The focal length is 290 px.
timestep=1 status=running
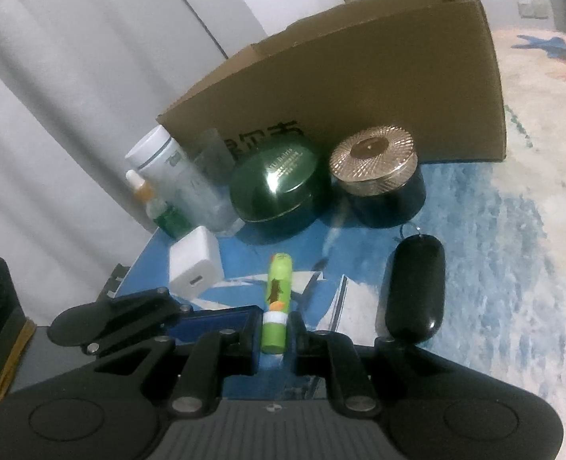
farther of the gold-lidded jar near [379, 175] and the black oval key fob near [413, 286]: the gold-lidded jar
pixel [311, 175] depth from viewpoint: 20 cm
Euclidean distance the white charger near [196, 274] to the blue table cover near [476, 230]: 20 cm
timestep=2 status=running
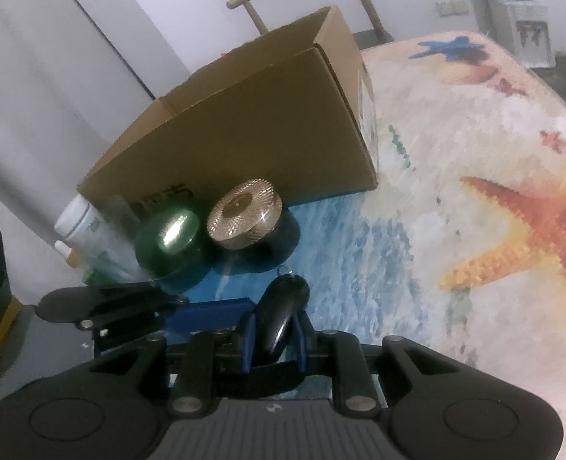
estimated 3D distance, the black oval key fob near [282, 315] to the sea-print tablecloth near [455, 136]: 20 cm
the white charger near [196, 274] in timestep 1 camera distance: 22 cm
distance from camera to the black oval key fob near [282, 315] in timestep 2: 15 cm
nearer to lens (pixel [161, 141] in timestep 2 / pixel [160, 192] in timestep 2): pixel [161, 141] in timestep 2
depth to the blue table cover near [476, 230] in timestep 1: 15 cm
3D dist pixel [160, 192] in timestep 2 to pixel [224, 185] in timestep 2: 7 cm
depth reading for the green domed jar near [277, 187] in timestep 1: 20 cm
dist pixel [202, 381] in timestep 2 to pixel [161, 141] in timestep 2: 20 cm
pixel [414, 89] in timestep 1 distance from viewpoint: 16 cm
